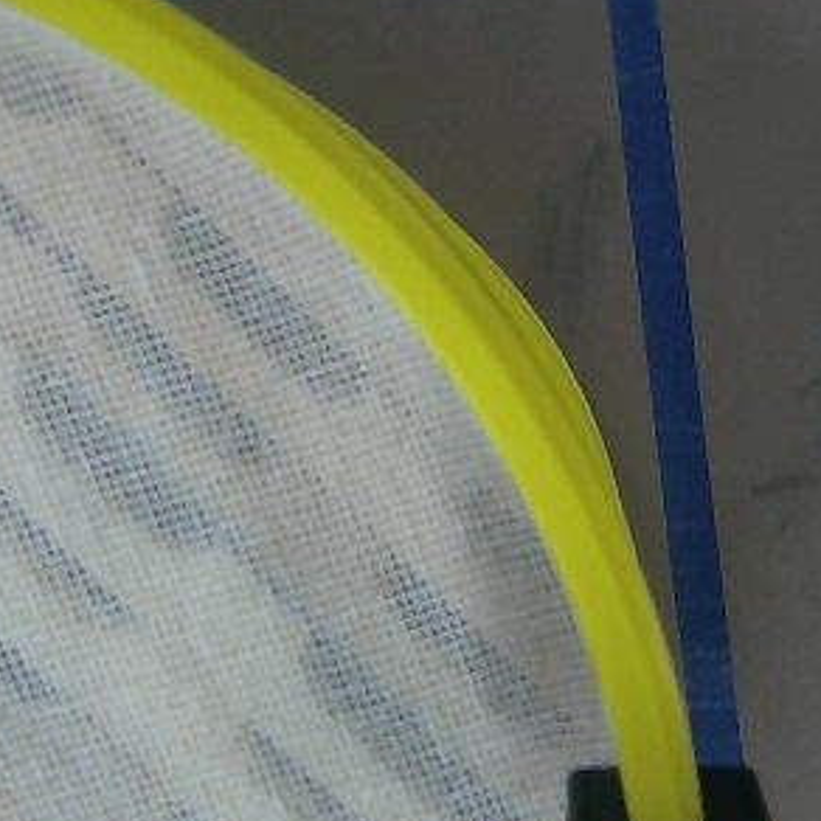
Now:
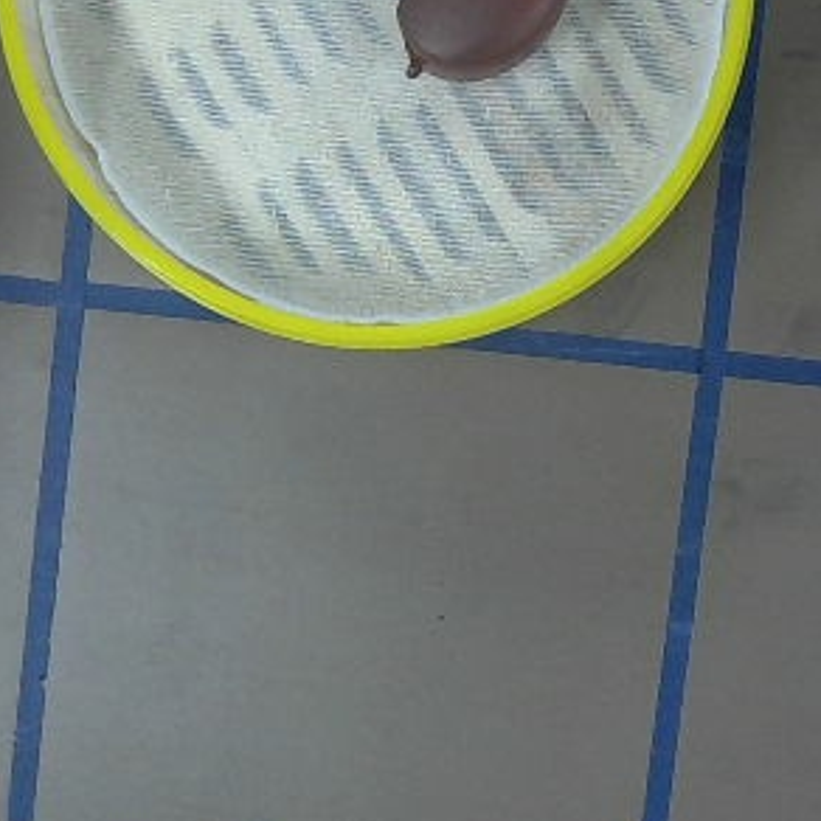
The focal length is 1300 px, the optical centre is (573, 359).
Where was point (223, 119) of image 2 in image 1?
out of view
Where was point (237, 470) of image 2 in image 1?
out of view
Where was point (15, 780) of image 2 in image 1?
out of view
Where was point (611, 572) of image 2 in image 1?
out of view
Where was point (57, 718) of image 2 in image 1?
out of view
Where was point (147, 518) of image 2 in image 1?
out of view
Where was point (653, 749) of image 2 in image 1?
out of view
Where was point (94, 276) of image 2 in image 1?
out of view
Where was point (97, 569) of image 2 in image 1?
out of view
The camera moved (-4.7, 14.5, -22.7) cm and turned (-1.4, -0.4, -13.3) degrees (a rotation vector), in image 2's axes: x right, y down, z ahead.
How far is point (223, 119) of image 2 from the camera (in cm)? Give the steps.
Same point in image 1: out of view, so can't triangulate
Estimated depth ≈ 40.7 cm
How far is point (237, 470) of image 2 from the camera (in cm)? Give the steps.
Same point in image 1: out of view, so can't triangulate
Estimated depth ≈ 49.8 cm
